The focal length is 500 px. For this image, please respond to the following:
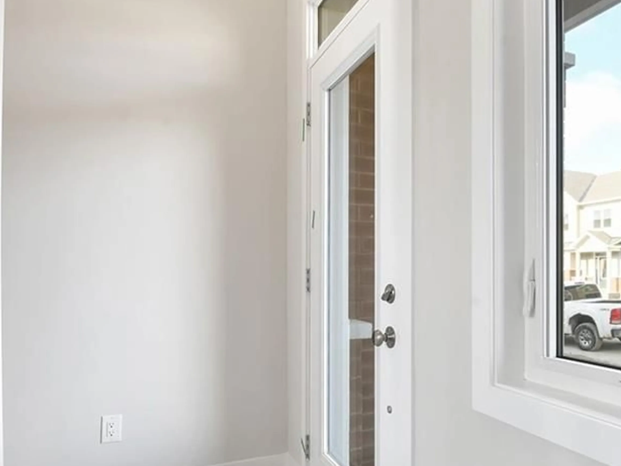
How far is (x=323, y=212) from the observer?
2.17m

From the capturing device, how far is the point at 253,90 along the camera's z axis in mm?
2727

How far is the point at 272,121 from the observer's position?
274 centimetres

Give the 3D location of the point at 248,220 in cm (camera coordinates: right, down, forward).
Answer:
(-31, -6, 267)

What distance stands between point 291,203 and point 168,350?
3.11ft

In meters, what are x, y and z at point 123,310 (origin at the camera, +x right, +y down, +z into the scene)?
(-0.86, 0.37, 2.48)

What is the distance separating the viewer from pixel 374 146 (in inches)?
69.1

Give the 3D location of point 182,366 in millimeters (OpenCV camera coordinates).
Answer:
(-612, 663, 2543)

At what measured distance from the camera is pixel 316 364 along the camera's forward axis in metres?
2.22

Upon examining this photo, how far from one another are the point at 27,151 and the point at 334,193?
1.36 meters

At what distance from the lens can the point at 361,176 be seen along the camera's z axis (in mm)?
1884

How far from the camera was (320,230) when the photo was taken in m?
2.19

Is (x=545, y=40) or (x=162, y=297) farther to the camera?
(x=162, y=297)

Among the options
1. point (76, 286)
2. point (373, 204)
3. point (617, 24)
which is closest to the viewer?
point (617, 24)

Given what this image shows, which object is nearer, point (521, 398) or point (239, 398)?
point (521, 398)

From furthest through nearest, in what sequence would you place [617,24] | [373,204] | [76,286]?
[76,286] → [373,204] → [617,24]

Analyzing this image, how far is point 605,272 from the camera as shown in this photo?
929mm

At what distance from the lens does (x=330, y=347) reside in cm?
212

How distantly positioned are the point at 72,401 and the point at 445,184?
2009 millimetres

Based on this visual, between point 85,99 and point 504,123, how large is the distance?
2034 millimetres

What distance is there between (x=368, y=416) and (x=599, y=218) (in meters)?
1.14

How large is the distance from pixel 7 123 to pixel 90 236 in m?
0.57

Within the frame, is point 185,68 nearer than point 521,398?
No
